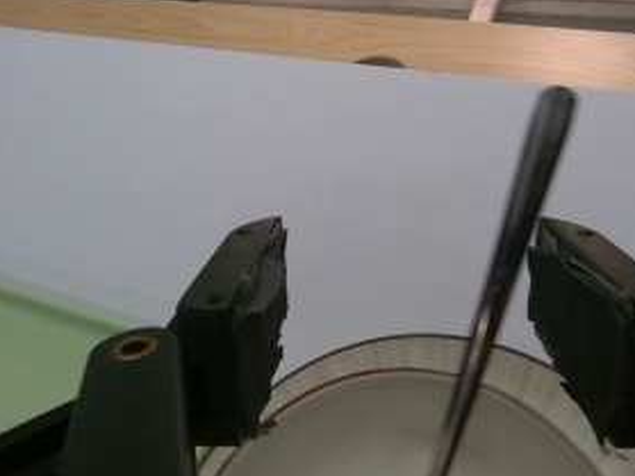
[request] The surface at (447, 363) further away than the surface at (19, 468)?
[reply] Yes
[request] The surface at (444, 294) further away than the surface at (146, 376)?
[reply] Yes
[request] The surface at (128, 71) further away than the surface at (572, 69)?
[reply] Yes
[request] Checking: how far is the surface at (444, 294) from the surface at (146, 376) in cm? Round it.
[reply] ~19 centimetres
[request] Not the pixel distance, the real one: how far is the surface at (19, 468) from the surface at (128, 71) in cm? Round it.
[reply] ~39 centimetres
